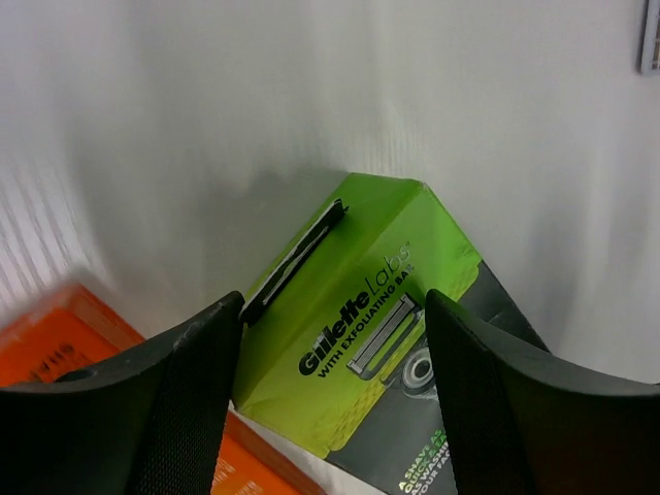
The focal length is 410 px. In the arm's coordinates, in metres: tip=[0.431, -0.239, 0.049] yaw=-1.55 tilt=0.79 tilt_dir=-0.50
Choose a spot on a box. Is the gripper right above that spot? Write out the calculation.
Box: pixel (335, 371)
Going straight down, the gripper lands at: (331, 299)
Offset right in the image ~ -0.007 m
Offset up in the image ~ -0.019 m
Image right, in the arm's axes = (cos(yaw), sin(yaw)) = (cos(-1.55), sin(-1.55)) = (0.021, -1.000)
Image up, in the arm's axes = (-sin(yaw), cos(yaw)) = (1.000, 0.021)
Move = offset right * image right + offset up * image up = -0.007 * (0.021, -1.000) + (-0.019) * (1.000, 0.021) = (-0.019, 0.007) m
New position = tip + move = (0.431, -0.239) + (-0.019, 0.007) = (0.412, -0.232) m
Distance to move = sqrt((-0.019)**2 + 0.007**2) = 0.02025 m
Lined up (within 0.02 m)? 0.02025 >= 0.02, so no
